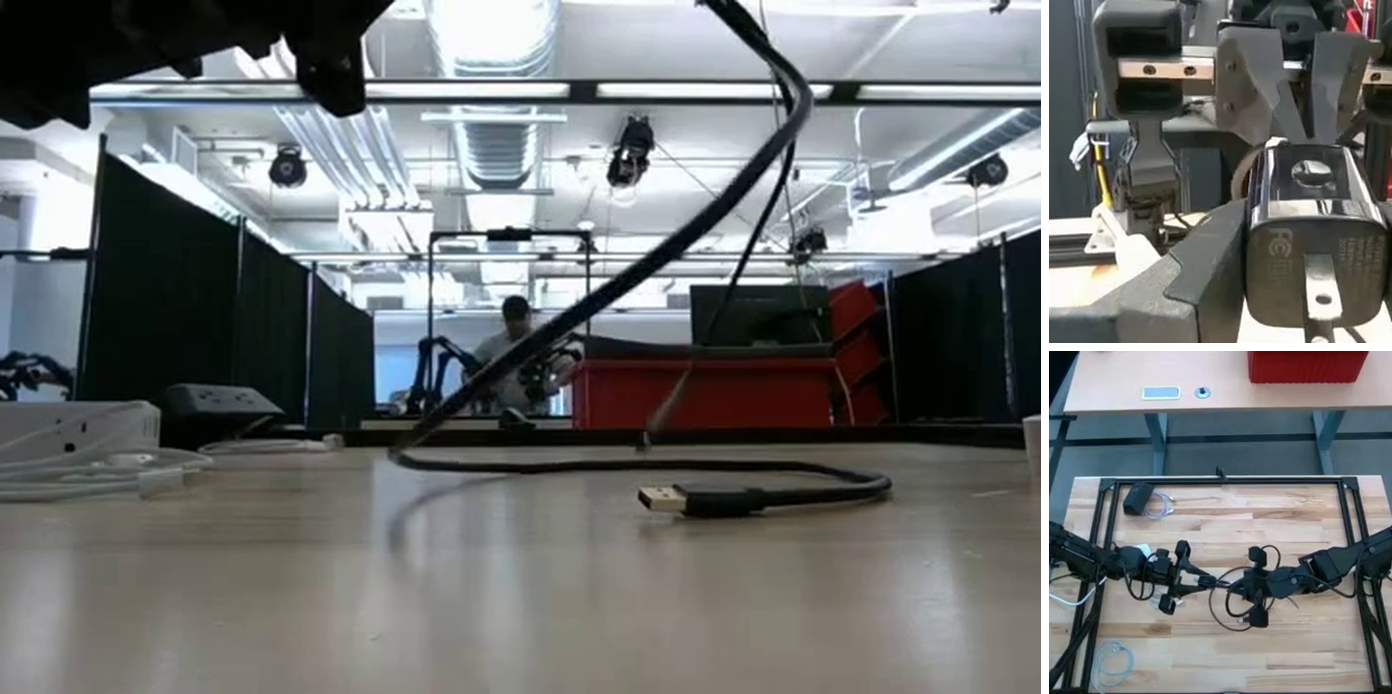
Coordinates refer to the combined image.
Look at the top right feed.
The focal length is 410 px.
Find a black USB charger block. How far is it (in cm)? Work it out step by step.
Pixel: (1310, 232)
Endpoints: (1246, 250), (1387, 250)
Apparent size = 1387 - 1246 = 141 px
Physical size ≈ 3.0 cm
Distance = focal length × physical size / apparent size = 410 × 3.0 / 141 = 8.7 cm
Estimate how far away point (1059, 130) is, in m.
2.34
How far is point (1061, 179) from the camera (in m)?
2.39
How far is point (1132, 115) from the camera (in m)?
0.21
